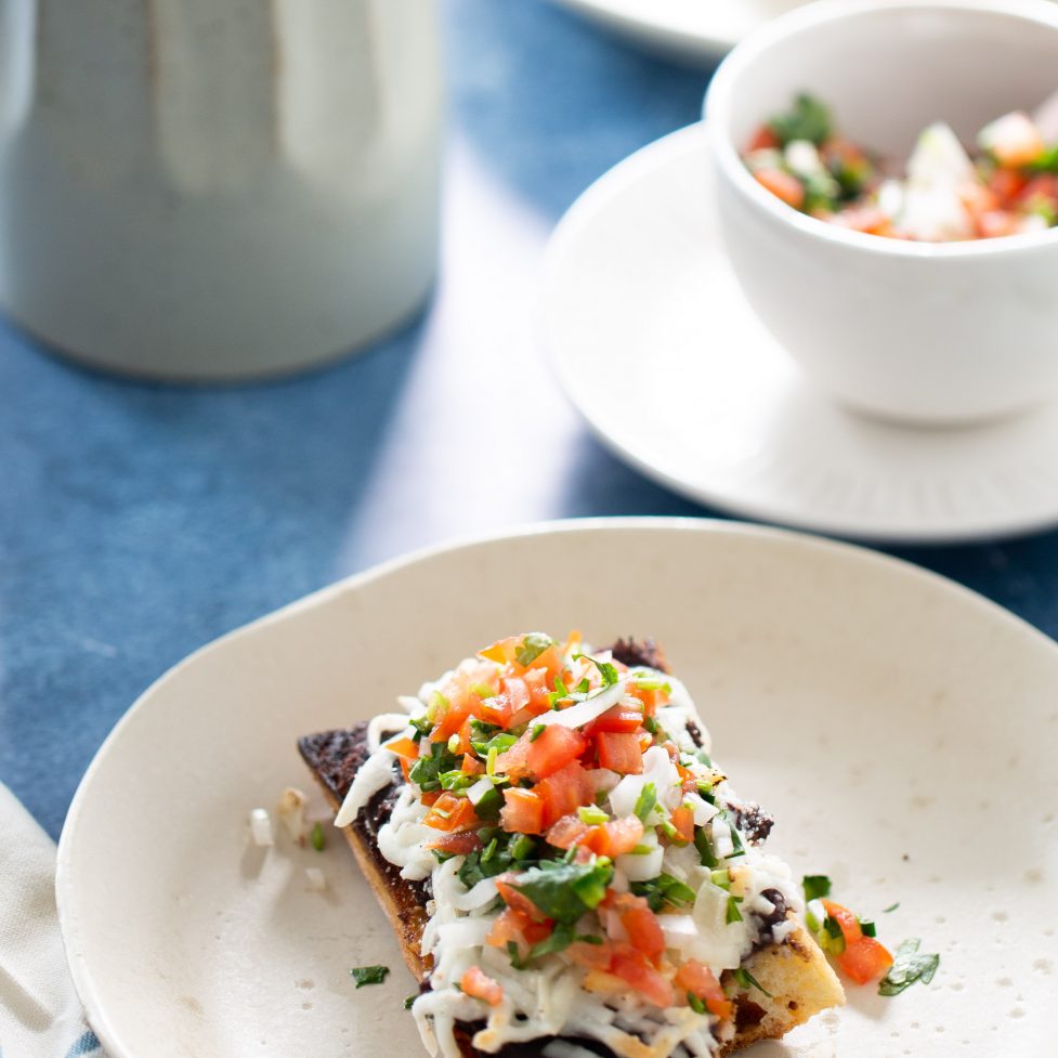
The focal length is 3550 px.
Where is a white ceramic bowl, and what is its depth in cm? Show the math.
Location: (935, 290)
Edge pixels: (833, 3), (1036, 401)
Span in pixels = sqrt((1036 - 833)**2 + (401 - 3)**2) = 447 px
Real span ~ 10.1 cm
Distance = focal length * real span / span in pixels = 3550 * 10.1 / 447 = 80.2 cm
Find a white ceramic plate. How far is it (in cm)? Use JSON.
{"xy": [800, 734], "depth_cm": 74.0}
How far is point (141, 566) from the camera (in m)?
0.80
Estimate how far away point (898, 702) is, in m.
0.74
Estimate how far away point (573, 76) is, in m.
0.95
